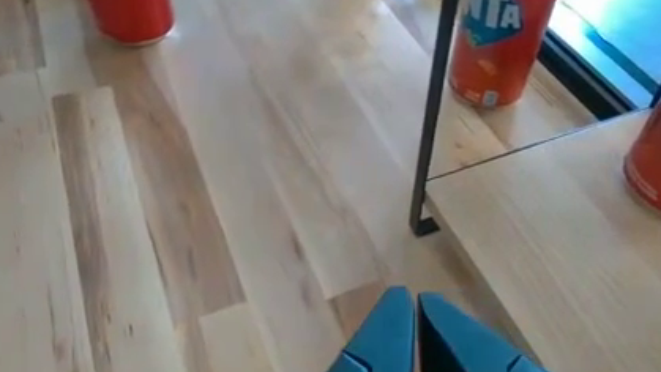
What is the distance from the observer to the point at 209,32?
0.490 m

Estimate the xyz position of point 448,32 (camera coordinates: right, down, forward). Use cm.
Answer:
(5.4, -7.0, 23.4)

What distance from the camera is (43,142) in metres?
0.395

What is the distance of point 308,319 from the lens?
12.00 inches

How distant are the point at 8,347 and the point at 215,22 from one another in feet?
1.069

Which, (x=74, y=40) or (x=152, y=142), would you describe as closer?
(x=152, y=142)

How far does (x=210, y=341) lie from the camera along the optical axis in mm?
296

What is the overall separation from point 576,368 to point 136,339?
24.0cm

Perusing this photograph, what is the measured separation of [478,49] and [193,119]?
0.226m

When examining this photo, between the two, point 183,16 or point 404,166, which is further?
point 183,16

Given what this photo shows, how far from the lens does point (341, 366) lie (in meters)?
0.069

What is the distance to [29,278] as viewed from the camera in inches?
12.66

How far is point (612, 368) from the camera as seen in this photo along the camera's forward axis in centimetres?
23.9

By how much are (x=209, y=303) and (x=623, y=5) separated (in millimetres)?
2559

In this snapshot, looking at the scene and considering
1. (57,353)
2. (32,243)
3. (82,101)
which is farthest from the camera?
(82,101)

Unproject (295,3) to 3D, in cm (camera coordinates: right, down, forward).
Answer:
(-3.3, -18.0, 52.6)

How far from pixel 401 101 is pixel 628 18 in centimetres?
226.2

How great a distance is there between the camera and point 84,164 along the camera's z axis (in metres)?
0.382

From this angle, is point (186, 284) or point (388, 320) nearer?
point (388, 320)

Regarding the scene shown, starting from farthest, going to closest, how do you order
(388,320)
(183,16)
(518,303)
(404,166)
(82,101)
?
(183,16) > (82,101) > (404,166) > (518,303) > (388,320)

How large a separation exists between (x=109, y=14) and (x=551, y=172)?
1.207 feet

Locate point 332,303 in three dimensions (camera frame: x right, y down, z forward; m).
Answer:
(0.002, 0.072, 0.312)

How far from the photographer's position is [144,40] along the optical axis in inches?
18.33
